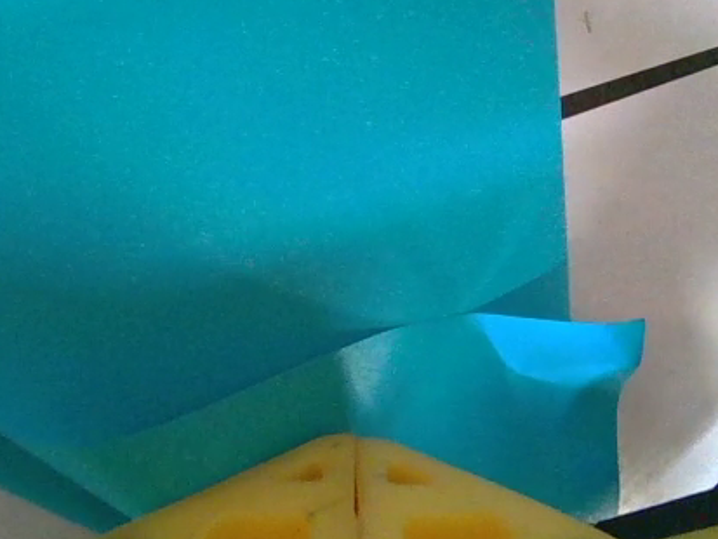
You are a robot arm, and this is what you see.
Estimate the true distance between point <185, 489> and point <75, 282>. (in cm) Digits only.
2.8

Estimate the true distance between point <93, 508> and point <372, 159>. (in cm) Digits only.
5.6

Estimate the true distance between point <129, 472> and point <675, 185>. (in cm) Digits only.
12.2

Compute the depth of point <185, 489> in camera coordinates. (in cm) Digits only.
8.3

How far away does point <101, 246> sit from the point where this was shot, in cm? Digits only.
7.4

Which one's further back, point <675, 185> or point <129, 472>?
point <675, 185>

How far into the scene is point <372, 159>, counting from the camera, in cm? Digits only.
9.6

